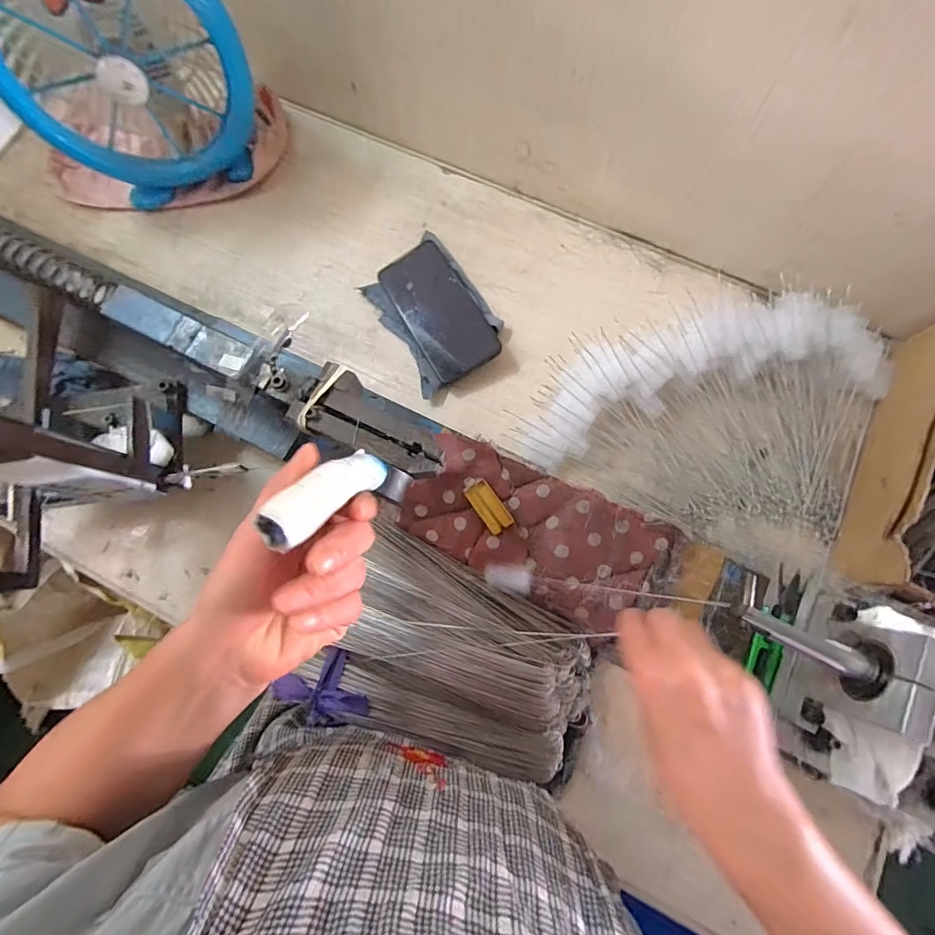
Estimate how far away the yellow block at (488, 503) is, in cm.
41.0
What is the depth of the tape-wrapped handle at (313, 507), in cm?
26.1
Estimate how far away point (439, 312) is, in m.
0.498
